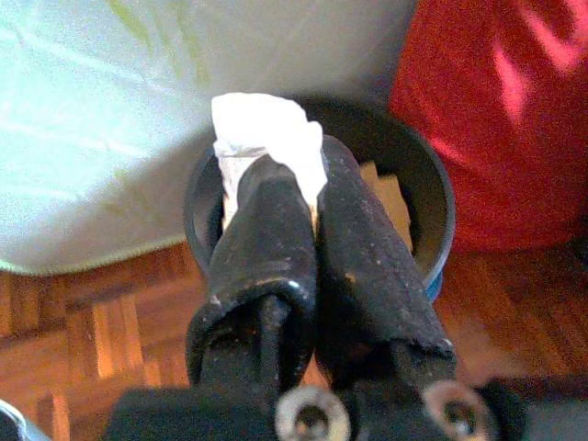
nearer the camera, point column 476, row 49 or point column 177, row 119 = point column 476, row 49
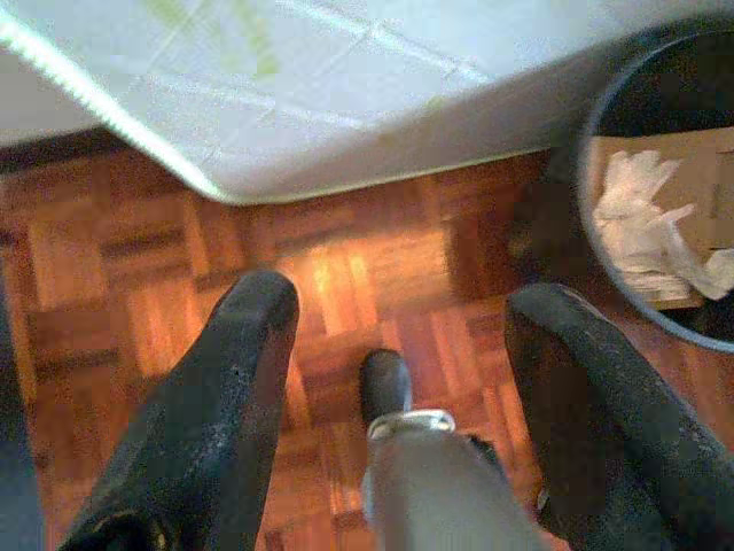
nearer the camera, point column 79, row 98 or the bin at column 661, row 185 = point column 79, row 98
